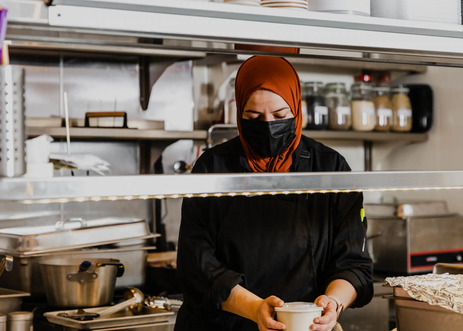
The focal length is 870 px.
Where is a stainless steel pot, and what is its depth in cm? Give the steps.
Location: (80, 281)
Edge pixels: (44, 283), (122, 274)
Size in pixels = √((122 − 44)² + (283 − 274)²) = 79 px
True size ≈ 26.0 cm
Depth = focal length × true size ÷ size in pixels = 870 × 26.0 ÷ 79 = 286.3 cm
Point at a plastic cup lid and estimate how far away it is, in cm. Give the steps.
Location: (299, 307)
Edge pixels: (275, 308), (322, 307)
Size in pixels = √((322 − 275)² + (308 − 307)²) = 47 px
True size ≈ 10.6 cm
Depth = focal length × true size ÷ size in pixels = 870 × 10.6 ÷ 47 = 196.2 cm
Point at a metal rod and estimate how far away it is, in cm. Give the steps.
Location: (67, 123)
Edge pixels: (65, 92), (69, 153)
Size in pixels = √((69 − 65)² + (153 − 92)²) = 61 px
True size ≈ 14.4 cm
Depth = focal length × true size ÷ size in pixels = 870 × 14.4 ÷ 61 = 205.4 cm
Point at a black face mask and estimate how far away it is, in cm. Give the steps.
Location: (269, 135)
Edge pixels: (242, 135), (295, 136)
Size in pixels = √((295 − 242)² + (136 − 135)²) = 53 px
True size ≈ 13.7 cm
Depth = focal length × true size ÷ size in pixels = 870 × 13.7 ÷ 53 = 224.9 cm
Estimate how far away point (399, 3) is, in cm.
203.5
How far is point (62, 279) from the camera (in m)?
2.85
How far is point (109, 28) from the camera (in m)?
1.77
